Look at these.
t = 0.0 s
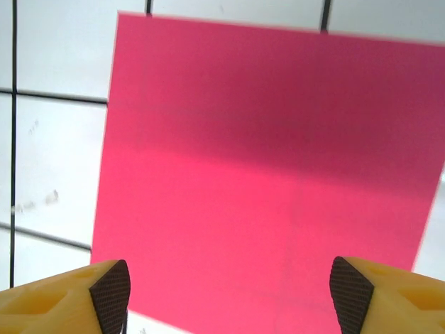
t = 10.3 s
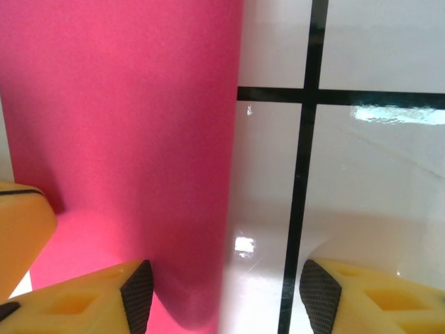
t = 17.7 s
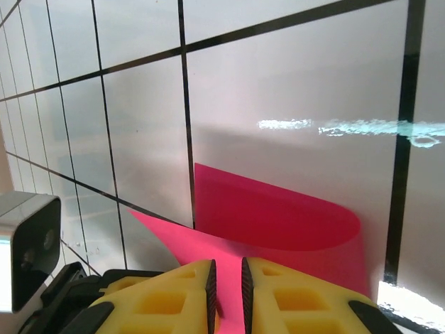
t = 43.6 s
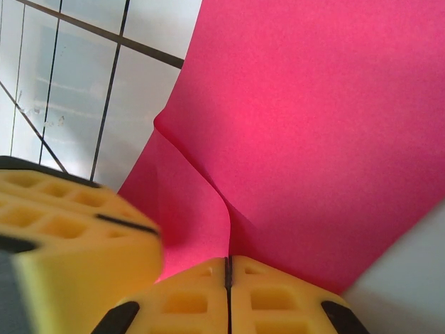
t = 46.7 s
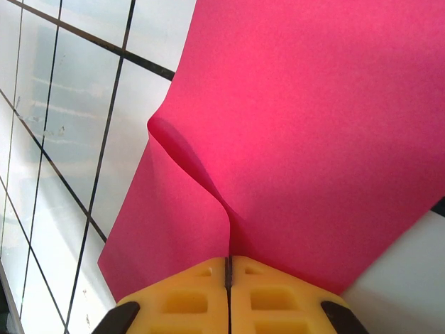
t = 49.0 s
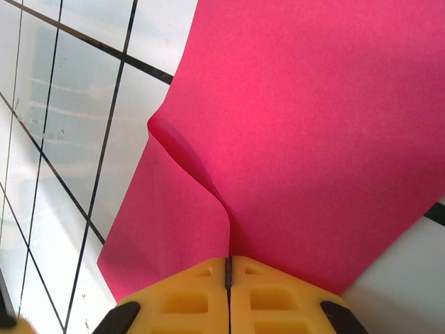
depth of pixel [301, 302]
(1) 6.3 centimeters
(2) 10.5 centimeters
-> 1
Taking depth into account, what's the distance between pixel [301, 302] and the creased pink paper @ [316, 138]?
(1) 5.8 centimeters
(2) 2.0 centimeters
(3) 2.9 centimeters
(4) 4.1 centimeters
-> 4
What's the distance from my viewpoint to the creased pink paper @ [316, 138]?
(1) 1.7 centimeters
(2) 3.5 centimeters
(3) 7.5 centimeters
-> 3
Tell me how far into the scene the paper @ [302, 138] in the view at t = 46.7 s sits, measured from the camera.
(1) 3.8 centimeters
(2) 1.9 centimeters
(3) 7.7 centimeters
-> 3
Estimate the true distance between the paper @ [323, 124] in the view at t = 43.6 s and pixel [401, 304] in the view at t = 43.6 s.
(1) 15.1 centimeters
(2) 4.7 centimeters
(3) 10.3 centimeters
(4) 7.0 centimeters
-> 2
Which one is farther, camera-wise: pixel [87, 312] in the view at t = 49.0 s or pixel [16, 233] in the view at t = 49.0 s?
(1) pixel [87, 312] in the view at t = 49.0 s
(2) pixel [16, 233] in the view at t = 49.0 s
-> 2
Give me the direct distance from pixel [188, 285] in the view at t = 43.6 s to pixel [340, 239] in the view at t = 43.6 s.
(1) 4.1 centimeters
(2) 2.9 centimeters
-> 1
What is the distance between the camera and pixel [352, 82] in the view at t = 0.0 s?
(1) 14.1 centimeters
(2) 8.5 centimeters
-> 1
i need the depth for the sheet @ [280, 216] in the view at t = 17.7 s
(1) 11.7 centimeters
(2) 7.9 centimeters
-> 1
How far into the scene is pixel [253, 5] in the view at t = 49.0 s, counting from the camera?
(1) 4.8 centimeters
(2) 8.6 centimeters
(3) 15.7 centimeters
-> 2
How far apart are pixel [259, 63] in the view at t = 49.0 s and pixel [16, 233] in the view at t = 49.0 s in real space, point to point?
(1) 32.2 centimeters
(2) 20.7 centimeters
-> 1
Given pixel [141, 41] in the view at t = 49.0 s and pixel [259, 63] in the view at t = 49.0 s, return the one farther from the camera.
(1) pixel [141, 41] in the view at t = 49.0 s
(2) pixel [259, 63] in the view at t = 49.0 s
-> 1
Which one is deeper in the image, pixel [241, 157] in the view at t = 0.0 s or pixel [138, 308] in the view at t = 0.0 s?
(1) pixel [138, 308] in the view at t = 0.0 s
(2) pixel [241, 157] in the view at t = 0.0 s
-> 1
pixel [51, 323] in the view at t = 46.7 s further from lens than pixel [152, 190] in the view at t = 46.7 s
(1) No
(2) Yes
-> 2
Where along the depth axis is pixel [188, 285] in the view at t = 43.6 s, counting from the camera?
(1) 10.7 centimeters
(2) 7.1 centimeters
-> 2
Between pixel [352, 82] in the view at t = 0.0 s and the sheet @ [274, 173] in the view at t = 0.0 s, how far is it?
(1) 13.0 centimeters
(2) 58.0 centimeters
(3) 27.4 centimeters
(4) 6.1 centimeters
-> 4
